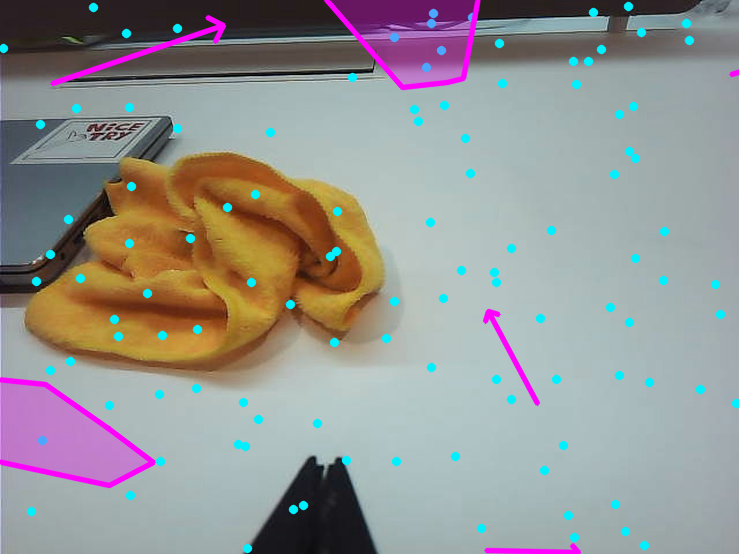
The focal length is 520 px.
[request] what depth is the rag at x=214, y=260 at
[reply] 290 millimetres.
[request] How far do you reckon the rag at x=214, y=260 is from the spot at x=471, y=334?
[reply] 146 millimetres.
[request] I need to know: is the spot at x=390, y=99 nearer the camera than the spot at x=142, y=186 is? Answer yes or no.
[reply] No.
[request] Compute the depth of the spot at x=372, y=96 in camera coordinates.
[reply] 546 millimetres.
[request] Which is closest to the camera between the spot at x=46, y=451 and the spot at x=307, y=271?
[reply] The spot at x=46, y=451.
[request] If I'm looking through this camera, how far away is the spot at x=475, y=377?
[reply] 253 millimetres.
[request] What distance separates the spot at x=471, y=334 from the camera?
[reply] 276 millimetres.
